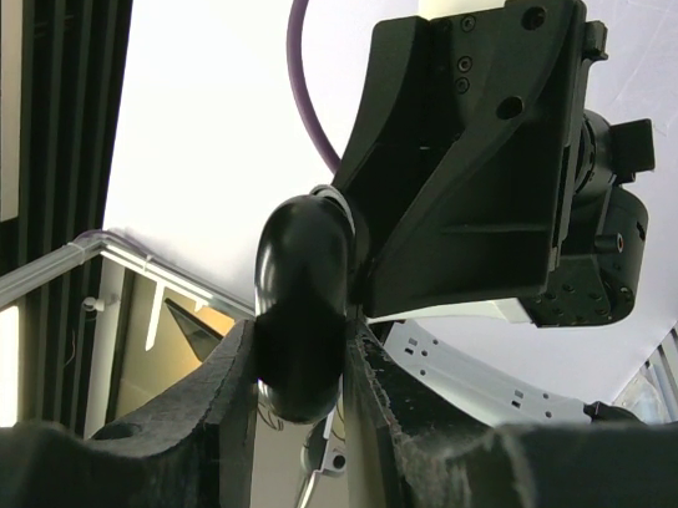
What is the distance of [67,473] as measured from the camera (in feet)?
0.116

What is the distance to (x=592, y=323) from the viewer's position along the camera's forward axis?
312 mm

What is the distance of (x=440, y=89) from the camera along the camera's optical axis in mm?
216

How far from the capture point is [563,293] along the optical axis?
300 millimetres

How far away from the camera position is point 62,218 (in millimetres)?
2538

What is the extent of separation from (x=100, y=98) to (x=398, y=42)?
2.614 m

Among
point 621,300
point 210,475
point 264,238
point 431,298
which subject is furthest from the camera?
point 621,300

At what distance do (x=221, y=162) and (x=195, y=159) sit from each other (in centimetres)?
4.8

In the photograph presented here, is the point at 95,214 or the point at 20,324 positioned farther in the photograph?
the point at 95,214

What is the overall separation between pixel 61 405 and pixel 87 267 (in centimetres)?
96.7

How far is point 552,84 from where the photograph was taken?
18.5cm

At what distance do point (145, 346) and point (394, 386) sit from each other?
3.656m

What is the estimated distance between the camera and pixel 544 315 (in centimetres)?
31.8

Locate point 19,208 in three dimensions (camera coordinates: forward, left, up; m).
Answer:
(2.200, 1.361, 0.194)

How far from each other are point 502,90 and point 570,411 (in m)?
0.419

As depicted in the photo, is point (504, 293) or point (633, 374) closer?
point (504, 293)

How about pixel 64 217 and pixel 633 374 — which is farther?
pixel 64 217

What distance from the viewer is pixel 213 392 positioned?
0.089 metres

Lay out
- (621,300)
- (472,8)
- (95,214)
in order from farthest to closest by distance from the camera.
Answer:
(95,214), (621,300), (472,8)

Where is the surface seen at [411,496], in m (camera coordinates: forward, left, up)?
(0.051, -0.007, -0.023)

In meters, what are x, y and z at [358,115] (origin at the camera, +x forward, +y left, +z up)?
(0.207, -0.007, 0.053)

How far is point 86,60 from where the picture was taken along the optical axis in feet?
7.528

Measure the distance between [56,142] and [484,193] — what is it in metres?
2.511
